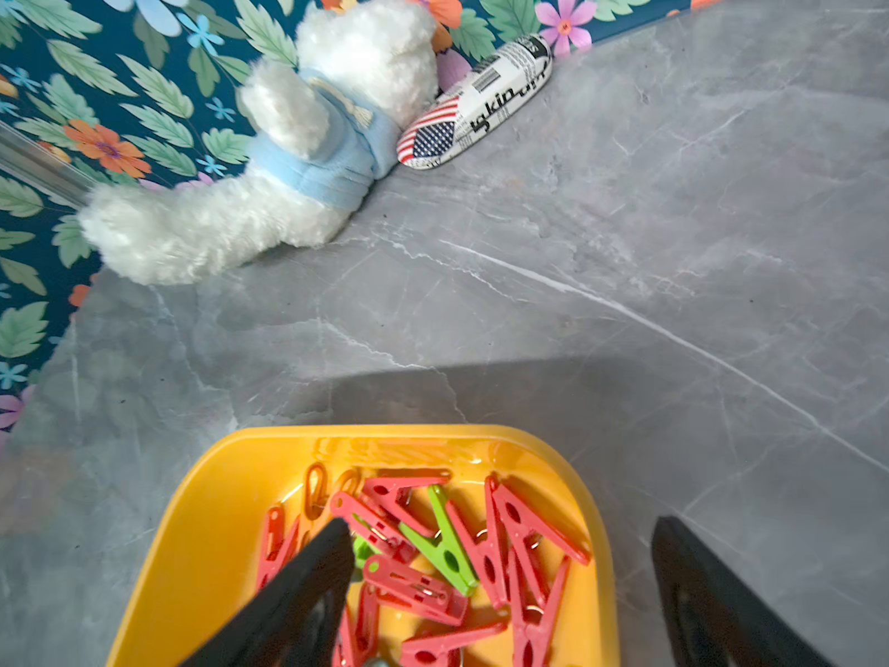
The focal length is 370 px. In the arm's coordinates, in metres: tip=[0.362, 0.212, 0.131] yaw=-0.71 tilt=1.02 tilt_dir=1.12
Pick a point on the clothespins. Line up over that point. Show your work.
Clothespins: pixel (450, 553)
Where the gripper would land: (576, 542)
Error right in the image ≈ -0.069 m
Error up in the image ≈ -0.006 m
Image right, in the arm's axes = (cos(yaw), sin(yaw)) = (cos(-0.71), sin(-0.71)) = (0.758, -0.652)
Image up, in the arm's axes = (-sin(yaw), cos(yaw)) = (0.652, 0.758)
Move = error right · image right + error up · image up = -0.069 · (0.758, -0.652) + (-0.006) · (0.652, 0.758) = (-0.056, 0.040) m
New position = tip + move = (0.362, 0.212) + (-0.056, 0.040) = (0.306, 0.252) m
Distance to move = √((-0.056)² + 0.040²) = 0.069 m
Lined up already (within 0.02 m)? 0.069 ≥ 0.02, so no
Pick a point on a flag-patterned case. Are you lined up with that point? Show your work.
Flag-patterned case: pixel (473, 103)
Where the gripper would land: (576, 542)
Error right in the image ≈ -0.051 m
Error up in the image ≈ 0.305 m
Image right, in the arm's axes = (cos(yaw), sin(yaw)) = (cos(-0.71), sin(-0.71)) = (0.758, -0.652)
Image up, in the arm's axes = (-sin(yaw), cos(yaw)) = (0.652, 0.758)
Move = error right · image right + error up · image up = -0.051 · (0.758, -0.652) + 0.305 · (0.652, 0.758) = (0.160, 0.264) m
New position = tip + move = (0.362, 0.212) + (0.160, 0.264) = (0.522, 0.476) m
Distance to move = √(0.160² + 0.264²) = 0.309 m
Lined up (within 0.02 m)? 0.309 ≥ 0.02, so no
